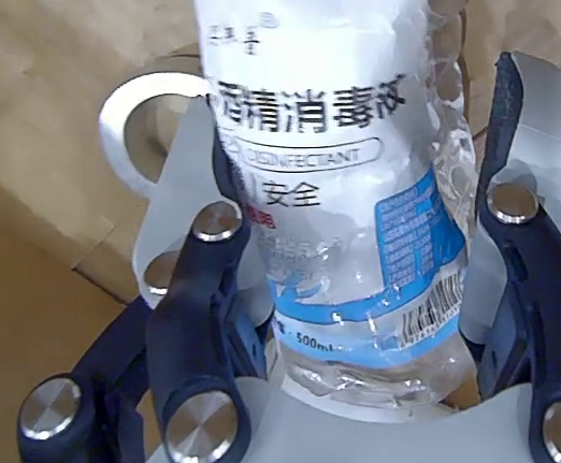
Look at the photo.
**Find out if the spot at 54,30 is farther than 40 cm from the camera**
No

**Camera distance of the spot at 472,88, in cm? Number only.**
15.2

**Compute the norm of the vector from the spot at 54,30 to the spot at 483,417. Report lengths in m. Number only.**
0.166

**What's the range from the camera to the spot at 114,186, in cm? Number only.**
20.7

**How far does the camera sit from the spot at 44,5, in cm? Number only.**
16.8

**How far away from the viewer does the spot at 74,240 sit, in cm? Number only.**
22.7

